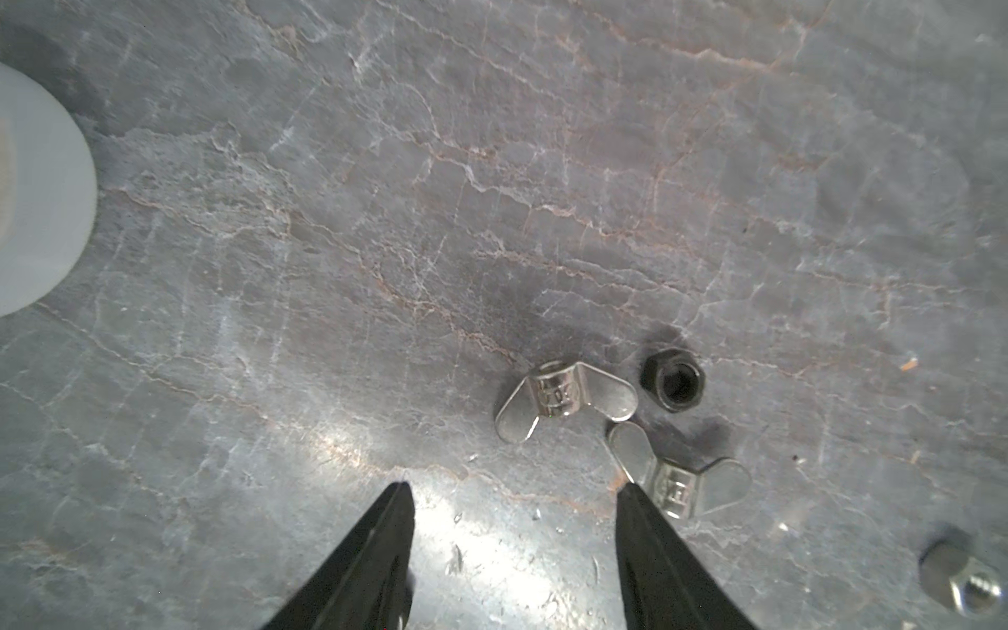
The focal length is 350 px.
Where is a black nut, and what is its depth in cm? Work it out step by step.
Pixel: (673, 377)
Endpoints: (654, 399), (695, 360)
Apparent size = sqrt((695 - 654)^2 + (399 - 360)^2) = 57 px
Actual size ≈ 2.2 cm
Distance = focal length * actual size / apparent size = 350 * 2.2 / 57 = 13.5 cm
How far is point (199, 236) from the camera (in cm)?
13.5
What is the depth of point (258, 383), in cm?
13.6
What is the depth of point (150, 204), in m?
0.133
